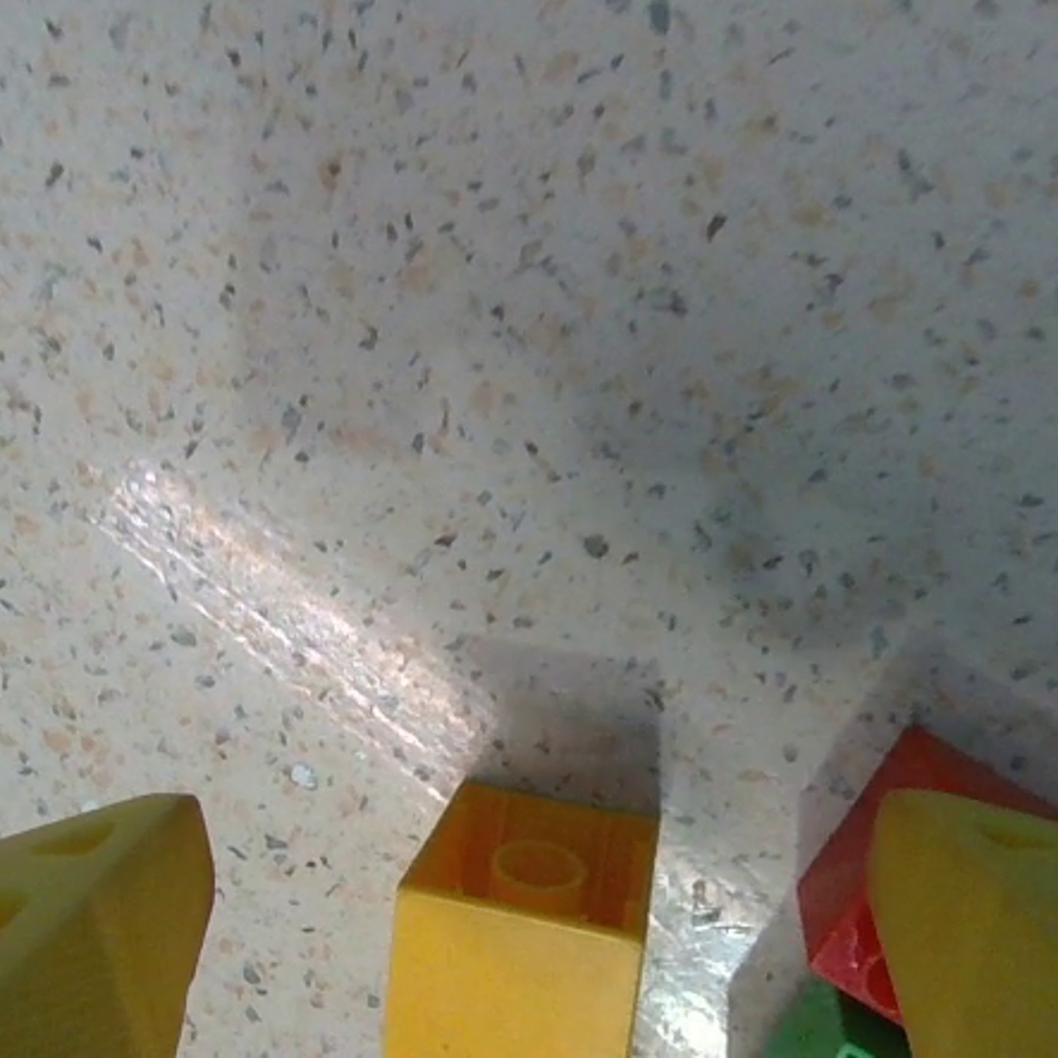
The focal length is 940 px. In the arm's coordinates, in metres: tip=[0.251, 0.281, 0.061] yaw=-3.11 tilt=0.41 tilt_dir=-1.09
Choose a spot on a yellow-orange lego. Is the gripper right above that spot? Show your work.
Yellow-orange lego: at (524, 896)
Going straight down, the gripper lands at: (597, 693)
Error right in the picture: about -0.006 m
Error up in the picture: about -0.018 m
Picture right, in the arm's axes = (cos(yaw), sin(yaw)) = (cos(-3.11), sin(-3.11)) = (-1.000, -0.032)
Picture up, in the arm's axes = (-sin(yaw), cos(yaw)) = (0.032, -1.000)
Move = error right * picture right + error up * picture up = -0.006 * (-1.000, -0.032) + (-0.018) * (0.032, -1.000) = (0.005, 0.018) m
Target = tip + move = (0.251, 0.281) + (0.005, 0.018) = (0.256, 0.299) m
Length of the move = sqrt(0.005^2 + 0.018^2) = 0.019 m
Lined up (within 0.02 m)? 0.019 < 0.02, so yes
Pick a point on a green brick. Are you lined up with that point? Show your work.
Green brick: at (825, 1023)
Going straight down, the gripper lands at: (597, 693)
Error right in the picture: about 0.033 m
Error up in the picture: about -0.042 m
Picture right, in the arm's axes = (cos(yaw), sin(yaw)) = (cos(-3.11), sin(-3.11)) = (-1.000, -0.032)
Picture up, in the arm's axes = (-sin(yaw), cos(yaw)) = (0.032, -1.000)
Move = error right * picture right + error up * picture up = 0.033 * (-1.000, -0.032) + (-0.042) * (0.032, -1.000) = (-0.034, 0.041) m
Target = tip + move = (0.251, 0.281) + (-0.034, 0.041) = (0.217, 0.322) m
Length of the move = sqrt((-0.034)^2 + 0.041^2) = 0.053 m
Lined up (within 0.02 m)? 0.053 >= 0.02, so no
